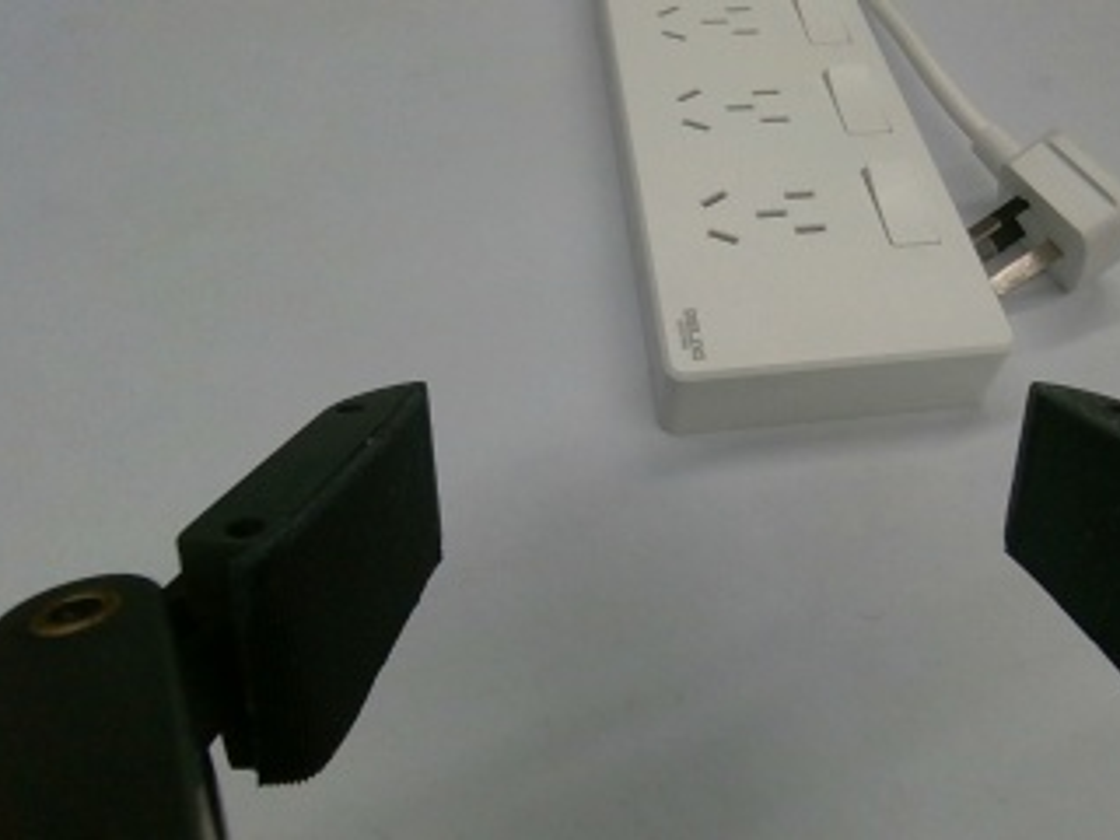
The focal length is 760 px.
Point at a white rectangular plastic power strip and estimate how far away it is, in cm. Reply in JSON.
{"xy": [820, 306], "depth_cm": 18.6}
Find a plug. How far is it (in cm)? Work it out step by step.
Position in the image: (1069, 211)
Endpoints: (1003, 180), (1097, 274)
Span in the image = sqrt((1097 - 1003)^2 + (274 - 180)^2) = 133 px
True span: about 3.7 cm
Depth = focal length * true span / span in the image = 760 * 3.7 / 133 = 21.1 cm
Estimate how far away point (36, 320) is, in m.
0.21
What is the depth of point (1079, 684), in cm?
16.5
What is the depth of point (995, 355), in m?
0.18
